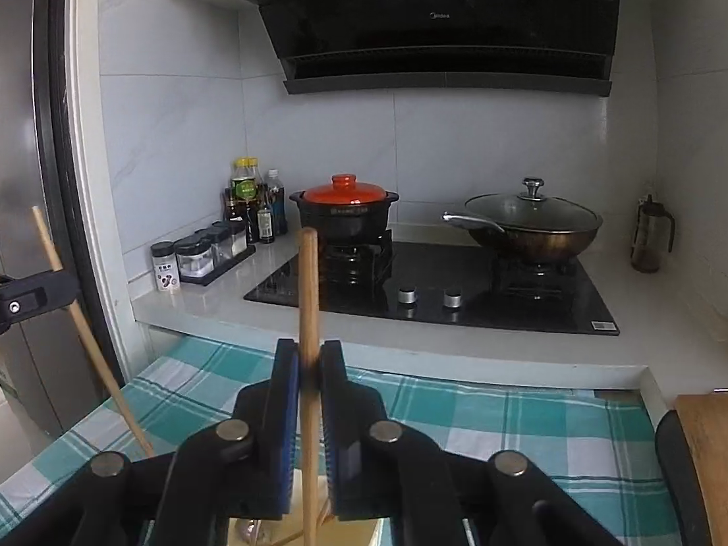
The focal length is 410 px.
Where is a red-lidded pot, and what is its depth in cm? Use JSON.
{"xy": [348, 211], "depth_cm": 84.7}
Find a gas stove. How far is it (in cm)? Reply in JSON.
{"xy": [366, 285], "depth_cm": 86.0}
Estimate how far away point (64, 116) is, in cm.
68.2
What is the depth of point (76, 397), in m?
1.047
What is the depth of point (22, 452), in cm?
127.9
